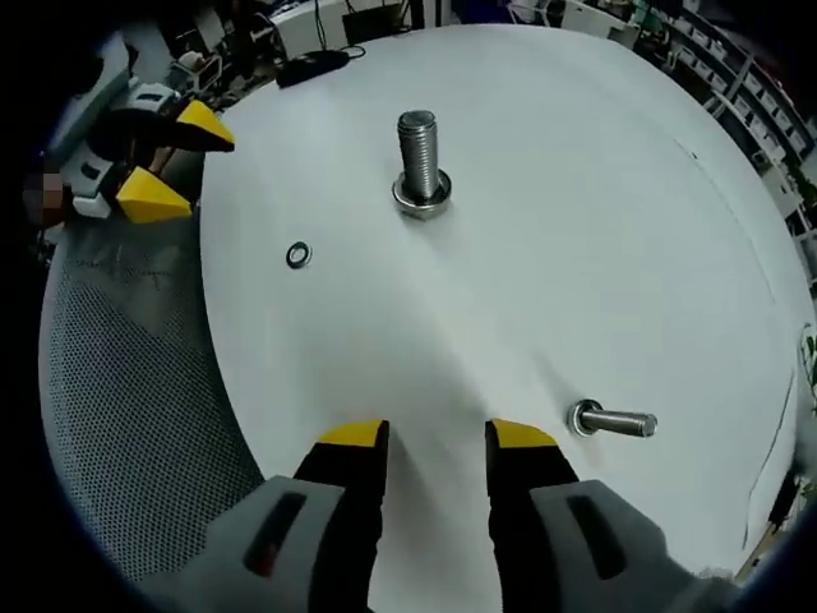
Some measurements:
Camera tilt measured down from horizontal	72°
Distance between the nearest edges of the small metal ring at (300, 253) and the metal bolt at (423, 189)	2.5 inches
